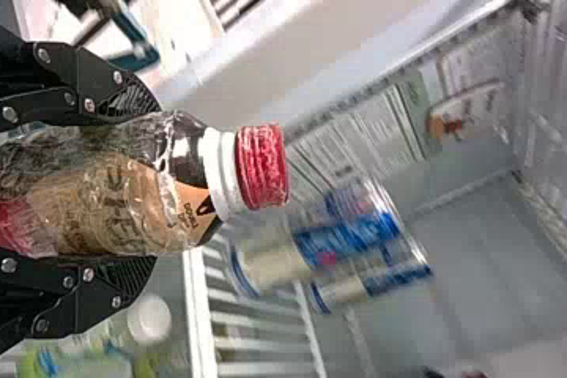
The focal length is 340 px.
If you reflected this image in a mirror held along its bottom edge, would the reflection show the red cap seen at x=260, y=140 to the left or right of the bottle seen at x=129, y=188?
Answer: right
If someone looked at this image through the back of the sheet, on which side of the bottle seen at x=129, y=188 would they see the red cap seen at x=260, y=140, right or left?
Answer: left
